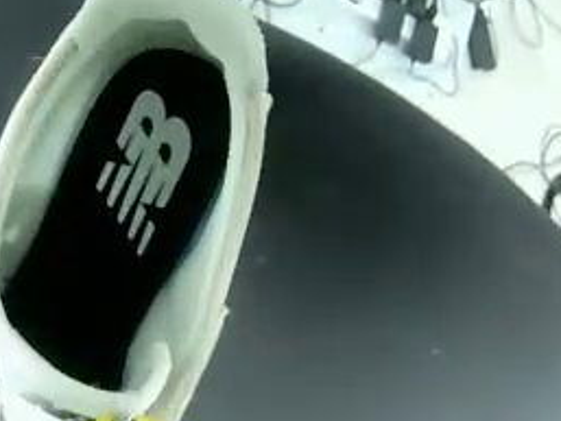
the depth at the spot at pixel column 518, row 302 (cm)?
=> 29 cm
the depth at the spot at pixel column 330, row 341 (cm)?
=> 25 cm
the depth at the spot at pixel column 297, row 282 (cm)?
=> 24 cm
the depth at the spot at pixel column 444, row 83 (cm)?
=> 97 cm
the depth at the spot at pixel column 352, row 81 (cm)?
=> 23 cm
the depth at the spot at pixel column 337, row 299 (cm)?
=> 25 cm
